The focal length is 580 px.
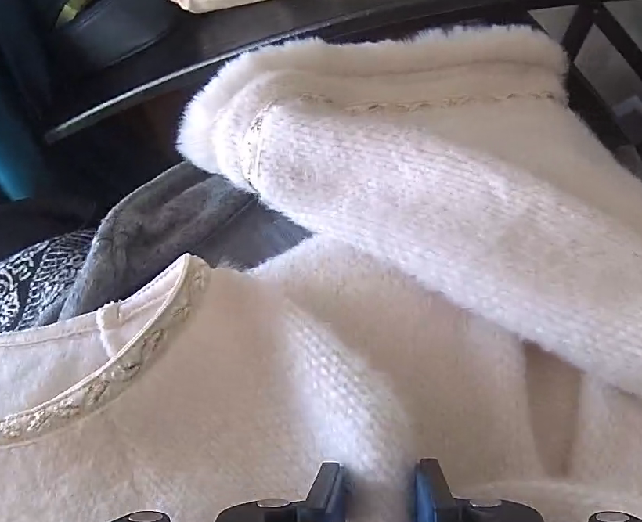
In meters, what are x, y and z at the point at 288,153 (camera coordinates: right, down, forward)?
(-0.012, -0.038, 0.204)

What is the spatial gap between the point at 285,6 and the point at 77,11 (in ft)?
0.773

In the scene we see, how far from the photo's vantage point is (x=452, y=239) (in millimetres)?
182

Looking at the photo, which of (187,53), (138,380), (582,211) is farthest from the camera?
(187,53)

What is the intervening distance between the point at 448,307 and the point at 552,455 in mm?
56

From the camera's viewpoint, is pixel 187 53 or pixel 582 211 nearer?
pixel 582 211

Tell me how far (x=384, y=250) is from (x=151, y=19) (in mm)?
455

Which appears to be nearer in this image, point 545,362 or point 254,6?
point 545,362

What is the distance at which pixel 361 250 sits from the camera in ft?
0.648

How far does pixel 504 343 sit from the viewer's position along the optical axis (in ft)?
0.569

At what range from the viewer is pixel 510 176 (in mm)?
184

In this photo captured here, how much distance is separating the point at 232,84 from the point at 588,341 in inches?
6.17

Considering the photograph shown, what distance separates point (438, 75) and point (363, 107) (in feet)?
0.140

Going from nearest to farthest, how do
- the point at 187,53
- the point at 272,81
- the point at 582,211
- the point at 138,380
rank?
the point at 138,380 < the point at 582,211 < the point at 272,81 < the point at 187,53

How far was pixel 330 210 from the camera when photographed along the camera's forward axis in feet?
0.662

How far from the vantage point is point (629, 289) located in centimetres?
16.2

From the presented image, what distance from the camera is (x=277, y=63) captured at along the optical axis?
223 mm

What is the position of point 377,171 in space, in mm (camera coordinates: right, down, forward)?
(19, -30, 196)

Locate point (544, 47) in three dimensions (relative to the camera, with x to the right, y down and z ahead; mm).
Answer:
(103, -105, 254)

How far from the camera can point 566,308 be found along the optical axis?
164 mm

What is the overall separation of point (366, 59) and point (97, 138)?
0.405 m

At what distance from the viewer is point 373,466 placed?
0.121m

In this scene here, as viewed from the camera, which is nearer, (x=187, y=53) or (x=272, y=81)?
(x=272, y=81)
